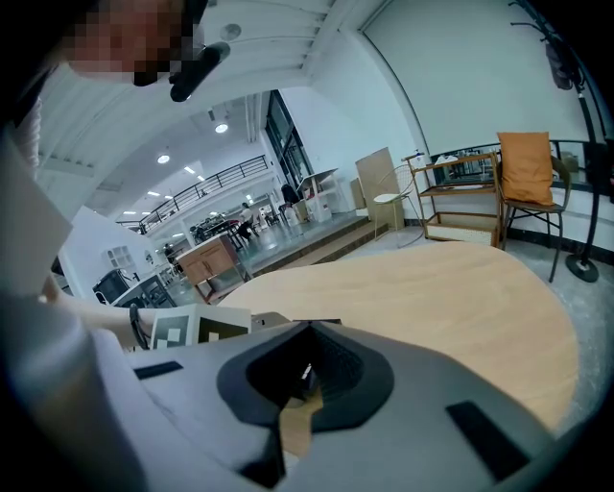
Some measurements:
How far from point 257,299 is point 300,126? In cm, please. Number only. 367.6
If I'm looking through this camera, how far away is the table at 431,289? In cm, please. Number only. 24.6
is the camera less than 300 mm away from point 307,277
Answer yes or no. no
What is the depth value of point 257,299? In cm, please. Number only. 51.0
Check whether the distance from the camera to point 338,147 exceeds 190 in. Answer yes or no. no
